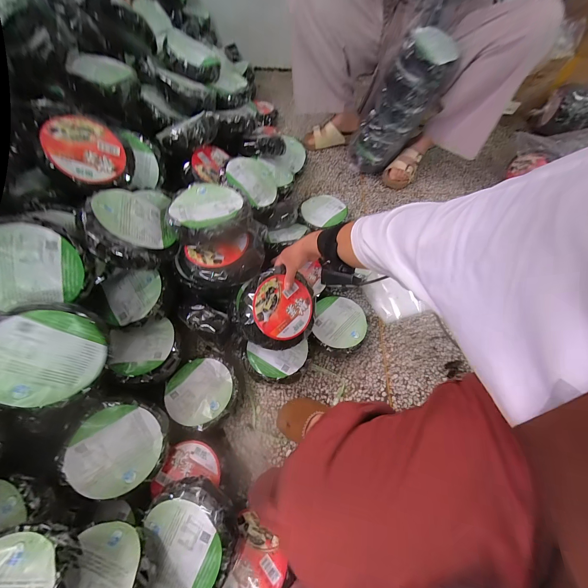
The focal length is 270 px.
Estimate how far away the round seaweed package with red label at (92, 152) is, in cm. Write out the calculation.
Edges: (42, 157), (132, 157)
Real span ≈ 19.6 cm
Span in pixels = 132 - 42 = 90 px
Distance from the camera = focal length × real span / span in pixels = 270 × 19.6 / 90 = 58.8 cm
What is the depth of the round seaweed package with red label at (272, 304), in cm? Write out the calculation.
Edges: (275, 267), (274, 350)
Real span ≈ 18.6 cm
Span in pixels = √((275 - 274)² + (350 - 267)²) = 83 px
Distance from the camera = focal length × real span / span in pixels = 270 × 18.6 / 83 = 60.5 cm
